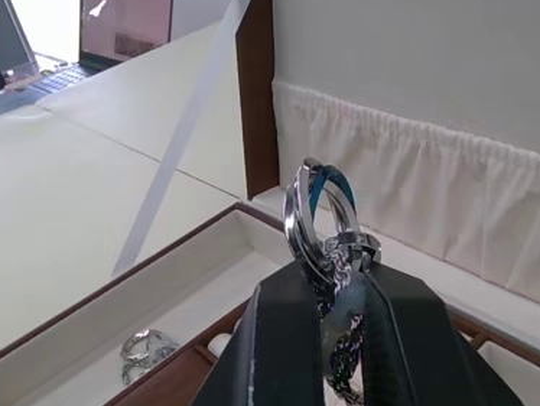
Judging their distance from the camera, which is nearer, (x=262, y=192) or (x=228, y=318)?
(x=228, y=318)

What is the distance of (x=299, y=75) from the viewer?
0.911ft

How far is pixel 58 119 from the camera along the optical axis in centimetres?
63.1

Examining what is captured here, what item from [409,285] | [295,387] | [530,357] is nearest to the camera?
[295,387]

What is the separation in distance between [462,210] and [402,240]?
0.038 metres

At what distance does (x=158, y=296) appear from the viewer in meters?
0.264

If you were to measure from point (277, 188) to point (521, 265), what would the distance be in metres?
0.134

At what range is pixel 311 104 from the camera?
278 mm

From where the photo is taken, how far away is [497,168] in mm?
212

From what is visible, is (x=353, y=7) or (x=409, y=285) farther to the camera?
(x=353, y=7)

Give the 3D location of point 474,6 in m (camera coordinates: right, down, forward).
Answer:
(0.072, -0.069, 0.199)

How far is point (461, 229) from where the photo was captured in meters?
0.233

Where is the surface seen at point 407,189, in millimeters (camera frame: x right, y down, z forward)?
(61, -5, 248)

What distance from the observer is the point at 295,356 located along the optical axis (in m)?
0.066

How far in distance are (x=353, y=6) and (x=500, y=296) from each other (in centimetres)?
13.4

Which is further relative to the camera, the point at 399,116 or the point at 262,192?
the point at 262,192

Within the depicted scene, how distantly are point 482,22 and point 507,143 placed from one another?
4.4 cm

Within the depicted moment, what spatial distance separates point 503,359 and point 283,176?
15.3 centimetres

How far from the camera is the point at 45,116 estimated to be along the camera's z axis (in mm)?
650

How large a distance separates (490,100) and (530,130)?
0.062 ft

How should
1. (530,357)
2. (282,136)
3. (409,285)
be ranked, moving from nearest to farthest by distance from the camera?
(409,285) → (530,357) → (282,136)

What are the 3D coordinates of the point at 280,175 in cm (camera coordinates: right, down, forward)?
(0.6, -1.4, 30.5)

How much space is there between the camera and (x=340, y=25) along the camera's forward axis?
250 mm
